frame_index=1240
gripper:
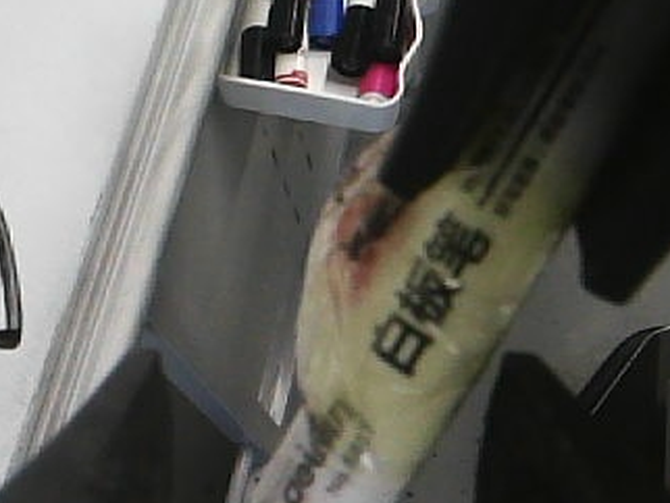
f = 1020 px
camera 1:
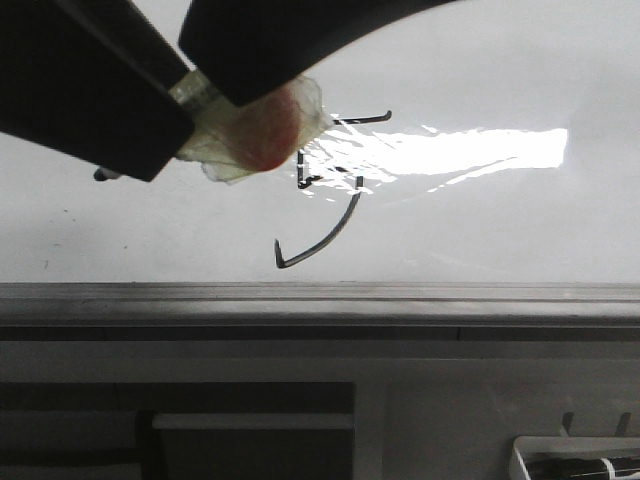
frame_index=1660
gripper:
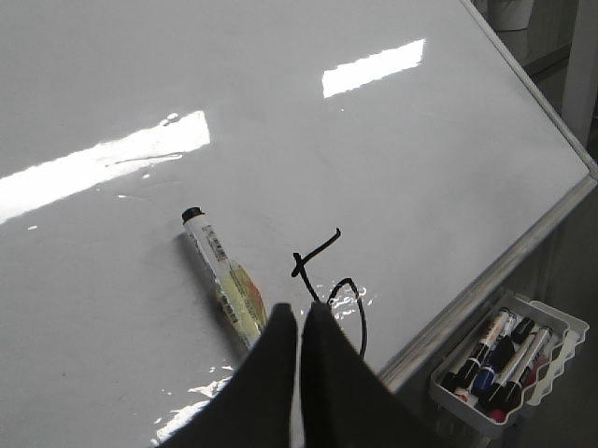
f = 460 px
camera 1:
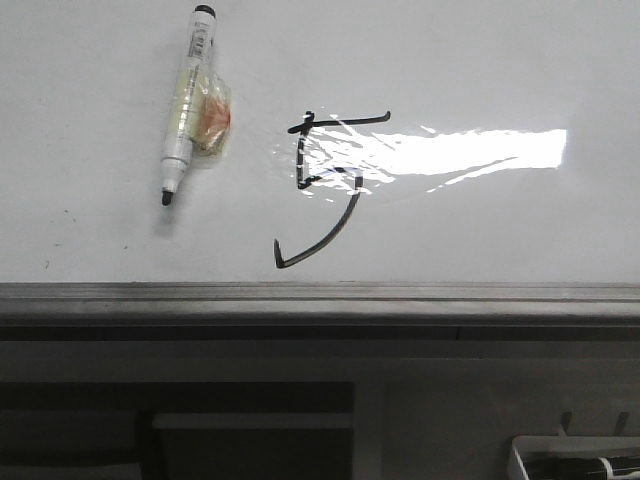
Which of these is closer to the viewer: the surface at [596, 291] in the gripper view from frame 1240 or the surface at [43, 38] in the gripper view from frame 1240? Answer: surface at [596, 291] in the gripper view from frame 1240
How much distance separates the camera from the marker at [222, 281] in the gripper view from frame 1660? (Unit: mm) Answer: 288
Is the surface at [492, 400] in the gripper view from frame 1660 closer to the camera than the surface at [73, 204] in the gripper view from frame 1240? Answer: nope
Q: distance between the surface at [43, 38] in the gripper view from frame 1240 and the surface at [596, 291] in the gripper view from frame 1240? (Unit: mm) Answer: 176
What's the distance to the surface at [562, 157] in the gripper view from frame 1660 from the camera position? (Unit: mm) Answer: 576
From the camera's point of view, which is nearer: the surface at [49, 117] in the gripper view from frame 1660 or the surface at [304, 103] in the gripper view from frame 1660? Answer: surface at [49, 117] in the gripper view from frame 1660
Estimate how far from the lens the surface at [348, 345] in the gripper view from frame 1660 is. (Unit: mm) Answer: 91
